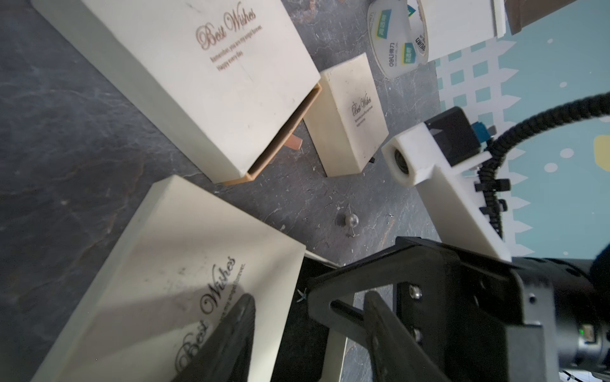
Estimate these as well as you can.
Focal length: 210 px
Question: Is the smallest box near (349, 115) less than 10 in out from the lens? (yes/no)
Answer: Yes

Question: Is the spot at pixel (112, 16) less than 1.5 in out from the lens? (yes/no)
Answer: No

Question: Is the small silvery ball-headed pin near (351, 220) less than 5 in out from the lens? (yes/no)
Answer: No

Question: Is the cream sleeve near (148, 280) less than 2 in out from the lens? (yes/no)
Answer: No

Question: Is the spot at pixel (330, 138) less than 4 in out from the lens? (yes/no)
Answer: No

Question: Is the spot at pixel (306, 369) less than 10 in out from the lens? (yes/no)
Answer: Yes

